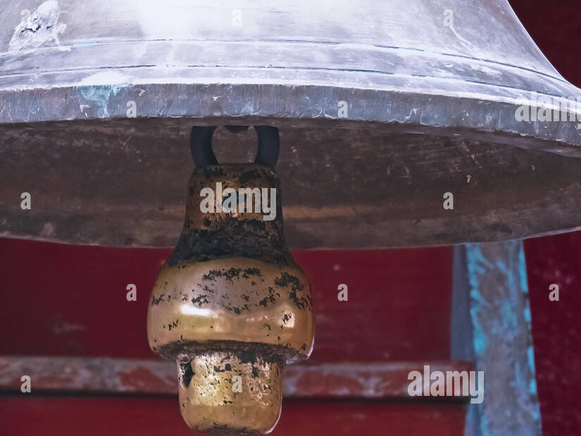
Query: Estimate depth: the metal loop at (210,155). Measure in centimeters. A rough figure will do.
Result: Somewhere near 139 centimeters.
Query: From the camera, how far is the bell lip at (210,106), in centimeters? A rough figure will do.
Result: The bell lip at (210,106) sits about 110 centimeters away.
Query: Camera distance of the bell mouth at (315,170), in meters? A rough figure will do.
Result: It's about 1.55 meters away.
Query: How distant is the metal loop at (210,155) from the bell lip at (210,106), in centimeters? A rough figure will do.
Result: ~29 centimeters
